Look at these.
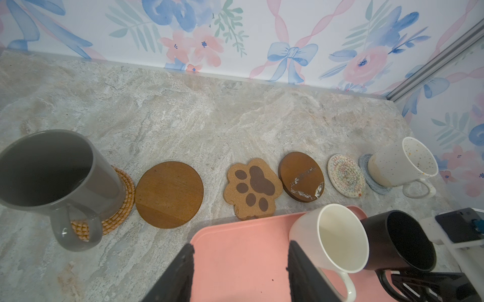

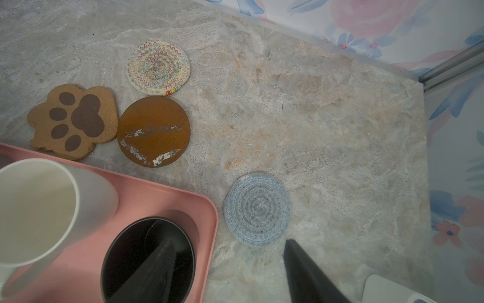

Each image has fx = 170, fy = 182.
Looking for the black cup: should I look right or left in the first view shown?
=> Right
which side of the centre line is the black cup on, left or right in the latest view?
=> Left
